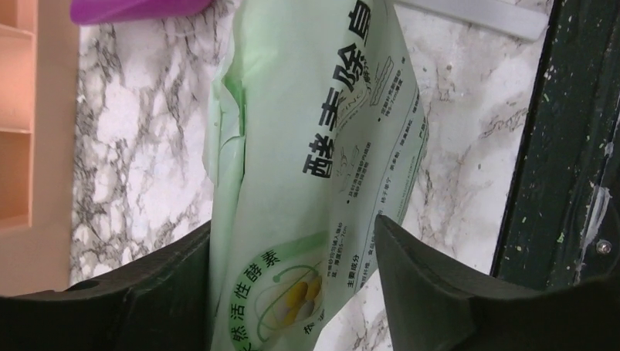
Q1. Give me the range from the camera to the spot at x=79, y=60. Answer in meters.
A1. 0.317 meters from the camera.

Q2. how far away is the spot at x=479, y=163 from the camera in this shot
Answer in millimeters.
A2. That's 281 millimeters.

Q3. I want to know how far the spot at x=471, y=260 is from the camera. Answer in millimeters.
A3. Roughly 288 millimeters from the viewpoint.

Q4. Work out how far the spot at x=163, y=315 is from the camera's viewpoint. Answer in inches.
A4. It's roughly 3.1 inches from the lens.

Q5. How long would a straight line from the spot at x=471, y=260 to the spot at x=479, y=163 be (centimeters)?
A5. It's about 8.5 centimeters.

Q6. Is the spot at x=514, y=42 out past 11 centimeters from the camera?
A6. yes

